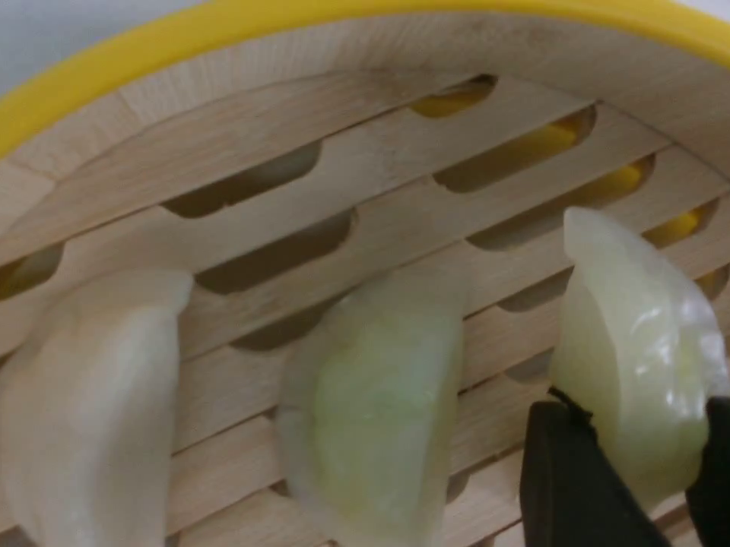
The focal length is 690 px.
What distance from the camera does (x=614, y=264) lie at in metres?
0.122

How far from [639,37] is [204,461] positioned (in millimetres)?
105

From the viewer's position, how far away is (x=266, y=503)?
130mm

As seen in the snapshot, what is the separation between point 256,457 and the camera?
12.9cm

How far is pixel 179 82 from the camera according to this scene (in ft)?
0.356

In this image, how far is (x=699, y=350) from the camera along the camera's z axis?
0.387 feet

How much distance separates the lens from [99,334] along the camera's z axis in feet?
0.352

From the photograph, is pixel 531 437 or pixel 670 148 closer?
pixel 531 437

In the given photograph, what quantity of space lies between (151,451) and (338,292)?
0.143ft

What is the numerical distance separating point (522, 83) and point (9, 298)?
4.08 inches

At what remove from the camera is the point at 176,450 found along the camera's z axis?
12.5 centimetres

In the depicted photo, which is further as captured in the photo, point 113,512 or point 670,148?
point 670,148

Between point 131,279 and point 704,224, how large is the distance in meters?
0.118

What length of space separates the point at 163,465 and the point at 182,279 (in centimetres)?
3.2

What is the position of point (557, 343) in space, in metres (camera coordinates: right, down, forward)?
(0.039, 0.014, 0.139)

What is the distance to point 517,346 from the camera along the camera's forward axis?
13.7cm

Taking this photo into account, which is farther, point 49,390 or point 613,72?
point 613,72

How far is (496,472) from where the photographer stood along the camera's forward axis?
0.138 meters

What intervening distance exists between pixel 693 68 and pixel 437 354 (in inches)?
2.58

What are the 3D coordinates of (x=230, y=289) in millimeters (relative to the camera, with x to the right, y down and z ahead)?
(-25, 3, 127)

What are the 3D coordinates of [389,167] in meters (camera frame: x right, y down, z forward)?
(0.005, -0.020, 0.131)
